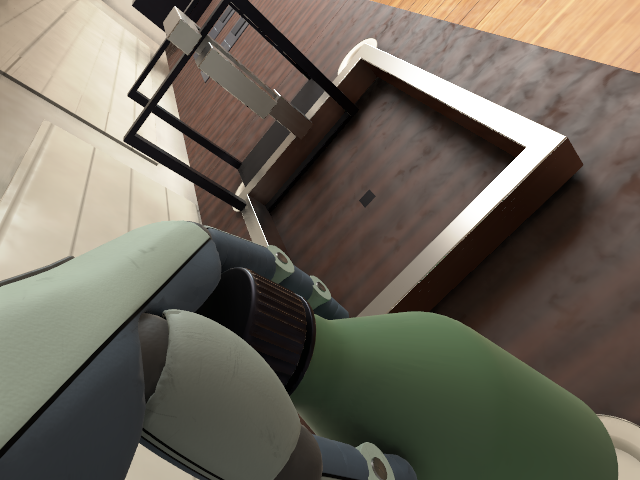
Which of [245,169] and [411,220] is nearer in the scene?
[411,220]

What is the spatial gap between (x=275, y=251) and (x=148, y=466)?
0.492m

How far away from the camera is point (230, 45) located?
1.763m

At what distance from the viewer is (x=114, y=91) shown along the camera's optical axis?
6.005 feet

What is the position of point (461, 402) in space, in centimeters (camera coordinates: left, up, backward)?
(-4.3, -5.0, -13.1)

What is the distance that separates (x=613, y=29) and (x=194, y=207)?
1655mm

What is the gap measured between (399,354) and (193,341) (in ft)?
0.241

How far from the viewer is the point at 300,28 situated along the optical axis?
4.250 ft

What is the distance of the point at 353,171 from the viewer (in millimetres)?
778

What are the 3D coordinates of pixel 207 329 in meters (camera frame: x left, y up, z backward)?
(0.021, -0.017, -0.081)

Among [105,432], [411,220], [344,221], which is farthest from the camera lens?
[344,221]

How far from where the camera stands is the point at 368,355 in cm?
12.6

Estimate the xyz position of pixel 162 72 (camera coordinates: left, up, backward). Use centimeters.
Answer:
(107.3, 114.1, -290.0)

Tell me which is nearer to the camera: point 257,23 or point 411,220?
point 411,220

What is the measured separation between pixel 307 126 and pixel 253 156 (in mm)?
288

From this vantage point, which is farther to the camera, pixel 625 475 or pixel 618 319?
pixel 618 319

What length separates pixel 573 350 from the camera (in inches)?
15.91

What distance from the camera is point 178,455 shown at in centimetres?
7.6

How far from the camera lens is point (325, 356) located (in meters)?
0.117

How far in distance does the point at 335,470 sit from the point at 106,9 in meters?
3.964

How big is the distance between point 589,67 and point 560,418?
51.9 cm

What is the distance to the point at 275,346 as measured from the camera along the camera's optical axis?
104 mm

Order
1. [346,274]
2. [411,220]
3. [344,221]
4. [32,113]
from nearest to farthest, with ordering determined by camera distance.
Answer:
1. [411,220]
2. [346,274]
3. [344,221]
4. [32,113]
